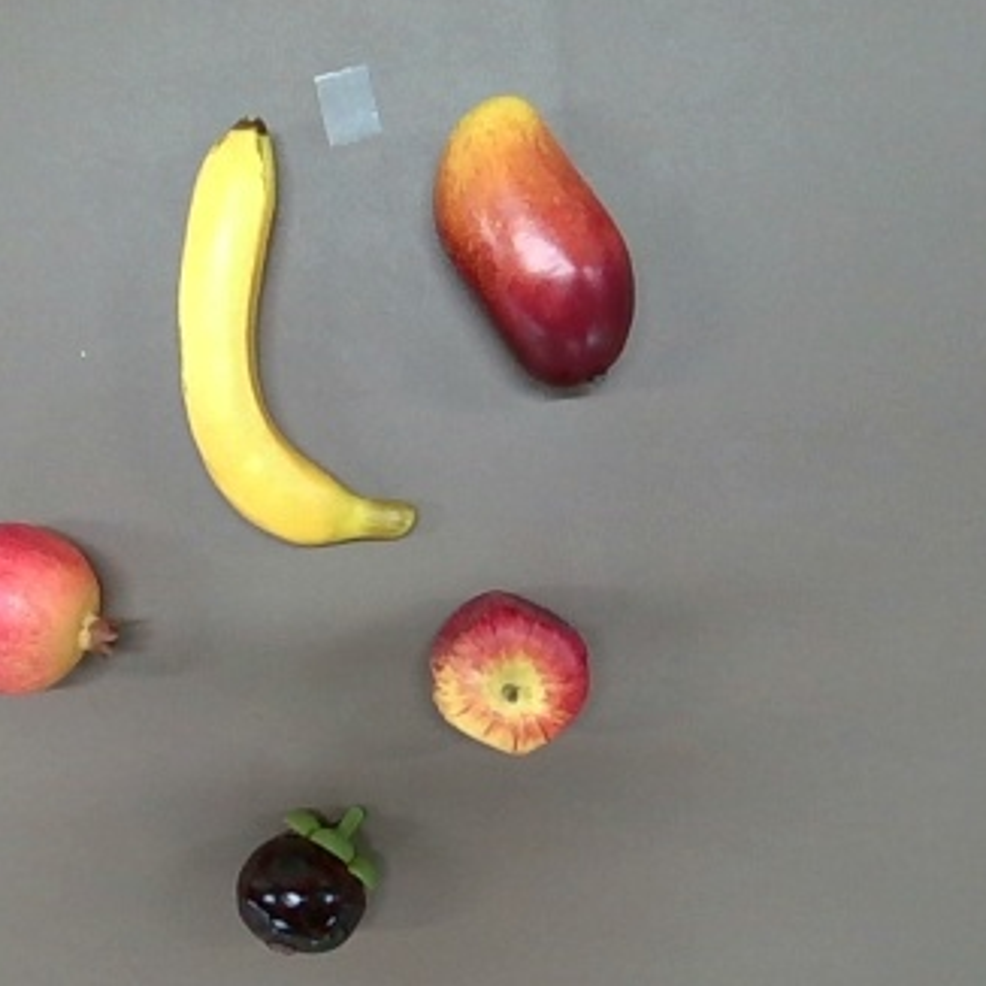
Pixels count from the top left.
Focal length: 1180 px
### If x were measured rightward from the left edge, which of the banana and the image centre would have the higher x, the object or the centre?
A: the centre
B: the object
A

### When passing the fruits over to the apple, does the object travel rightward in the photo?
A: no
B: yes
B

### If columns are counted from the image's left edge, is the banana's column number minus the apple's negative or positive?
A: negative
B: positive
A

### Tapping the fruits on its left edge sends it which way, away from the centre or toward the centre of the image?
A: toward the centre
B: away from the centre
A

